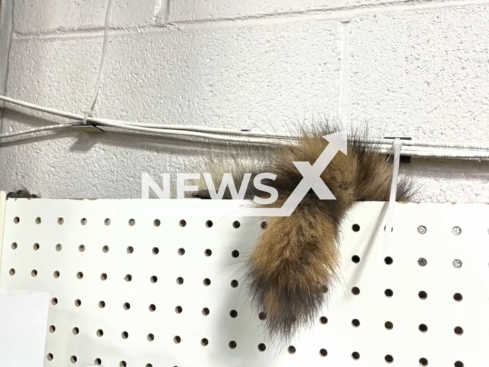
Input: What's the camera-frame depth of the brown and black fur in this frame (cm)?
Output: approximately 43.6 cm
